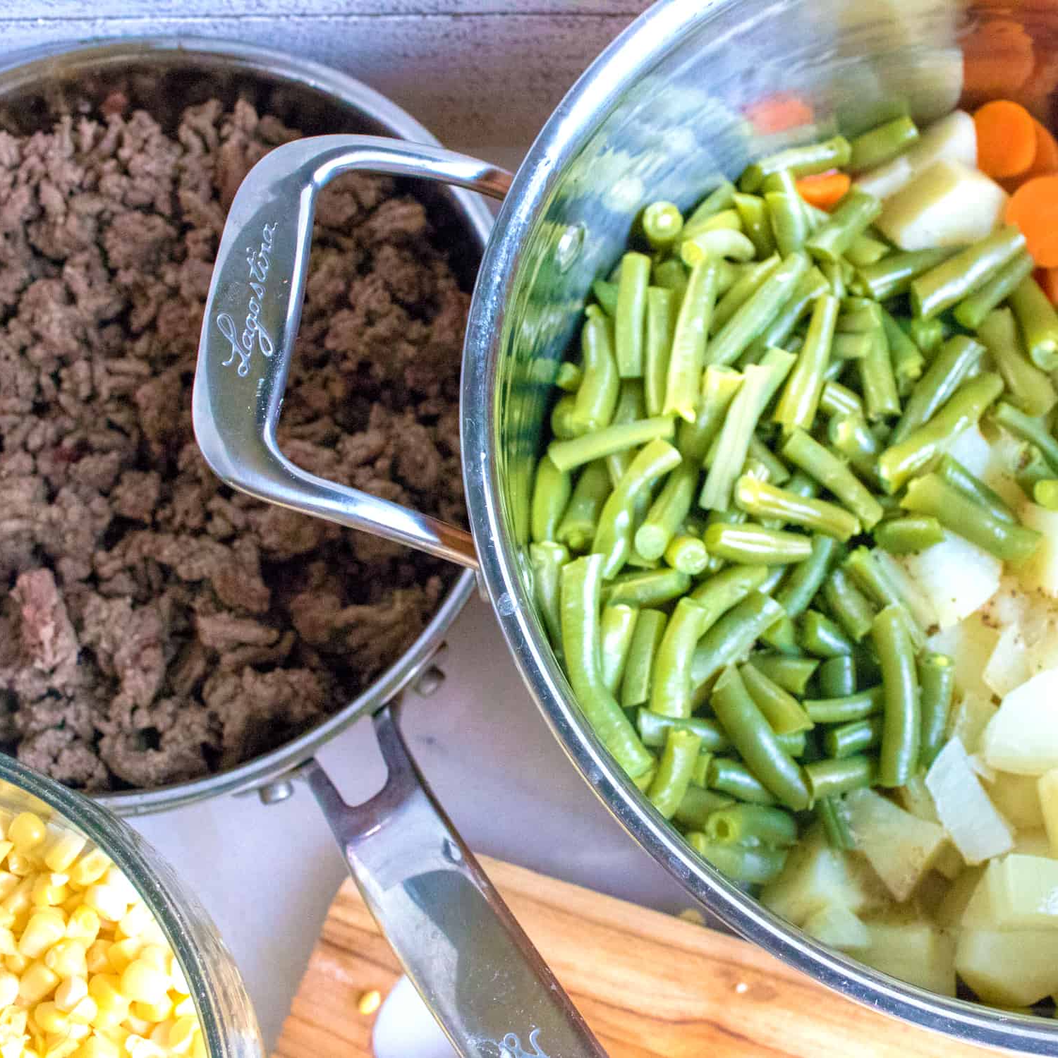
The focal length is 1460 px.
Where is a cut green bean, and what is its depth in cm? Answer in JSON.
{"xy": [590, 665], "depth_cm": 32.9}
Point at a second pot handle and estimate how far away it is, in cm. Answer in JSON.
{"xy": [274, 329], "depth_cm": 30.7}
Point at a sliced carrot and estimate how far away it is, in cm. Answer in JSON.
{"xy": [1053, 219], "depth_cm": 39.2}
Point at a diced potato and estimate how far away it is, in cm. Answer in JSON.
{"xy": [1032, 960], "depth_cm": 33.1}
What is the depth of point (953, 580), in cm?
36.8
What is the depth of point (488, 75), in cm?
42.6
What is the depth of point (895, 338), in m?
0.38
